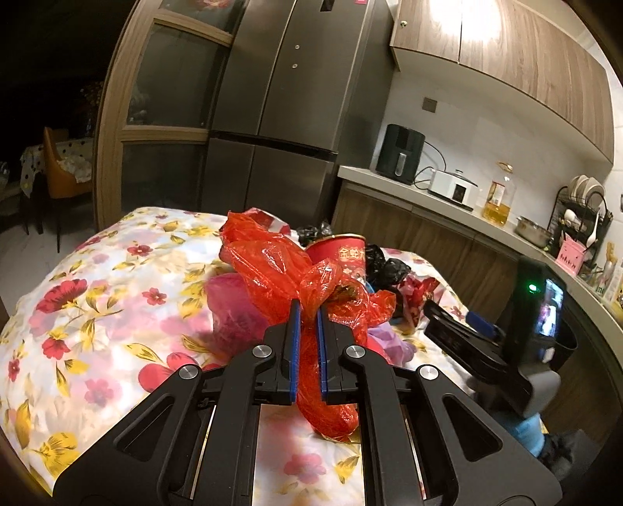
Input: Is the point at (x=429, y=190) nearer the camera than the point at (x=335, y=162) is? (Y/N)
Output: N.
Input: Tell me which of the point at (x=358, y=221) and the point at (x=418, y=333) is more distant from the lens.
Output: The point at (x=358, y=221).
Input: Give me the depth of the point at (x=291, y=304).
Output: 115mm.
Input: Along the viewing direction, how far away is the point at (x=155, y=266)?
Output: 280mm.
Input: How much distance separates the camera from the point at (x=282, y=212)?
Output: 1000mm.
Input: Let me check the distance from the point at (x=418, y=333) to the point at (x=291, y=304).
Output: 258mm.
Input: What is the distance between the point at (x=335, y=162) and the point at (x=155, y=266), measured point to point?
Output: 798mm.
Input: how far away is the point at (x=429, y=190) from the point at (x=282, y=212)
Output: 767mm.
